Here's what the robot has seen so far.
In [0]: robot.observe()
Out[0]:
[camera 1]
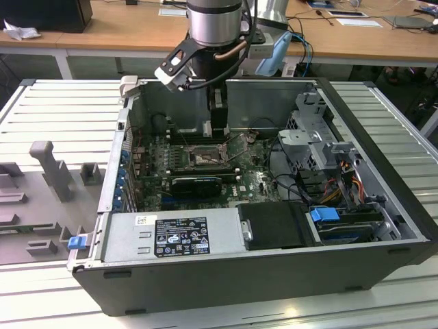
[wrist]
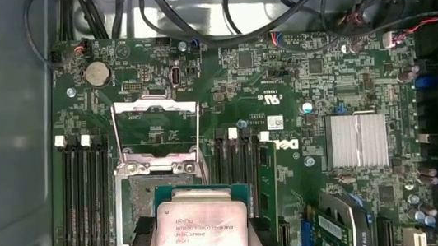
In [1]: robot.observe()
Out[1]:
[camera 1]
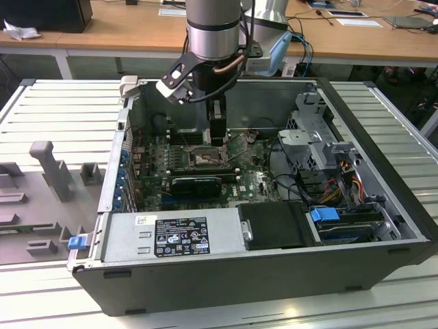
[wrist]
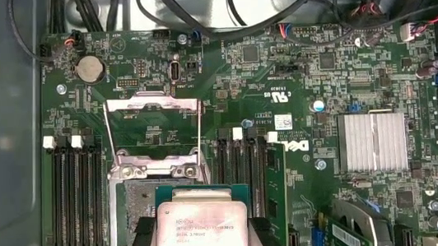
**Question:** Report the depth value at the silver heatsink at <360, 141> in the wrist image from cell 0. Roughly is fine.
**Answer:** Approximately 256 mm.

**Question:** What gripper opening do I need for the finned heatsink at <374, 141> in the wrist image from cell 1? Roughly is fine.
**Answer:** That'd be about 47 mm.

